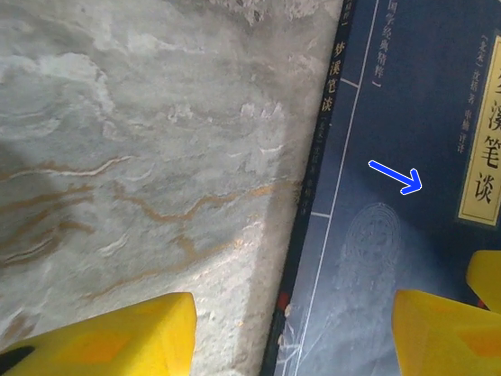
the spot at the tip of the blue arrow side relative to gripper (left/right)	Right
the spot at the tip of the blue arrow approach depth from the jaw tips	70 millimeters
